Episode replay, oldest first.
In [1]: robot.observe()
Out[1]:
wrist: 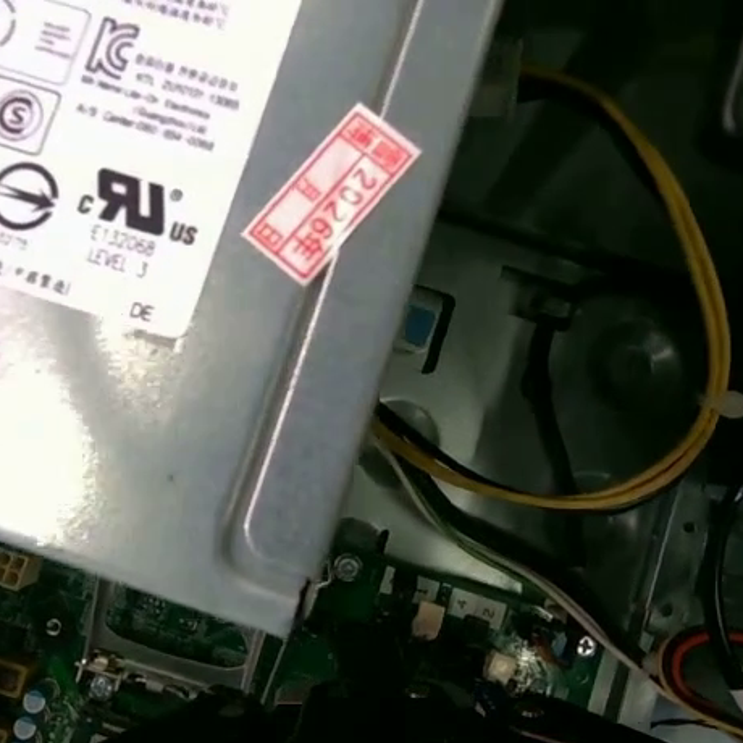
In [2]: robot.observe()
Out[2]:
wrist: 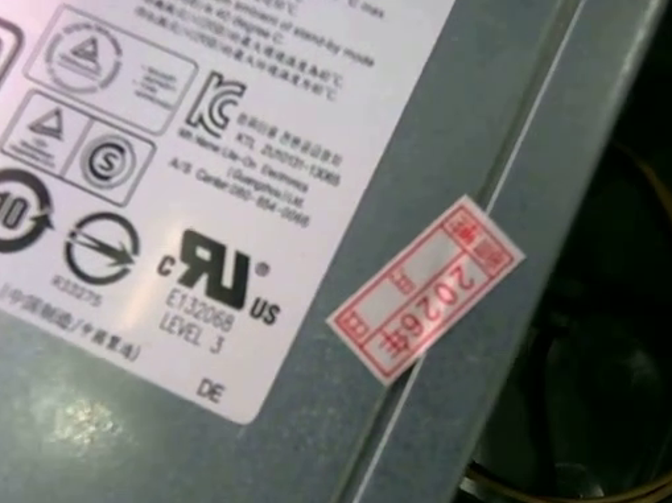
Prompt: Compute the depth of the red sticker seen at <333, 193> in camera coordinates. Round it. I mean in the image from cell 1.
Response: Close to 5 cm.

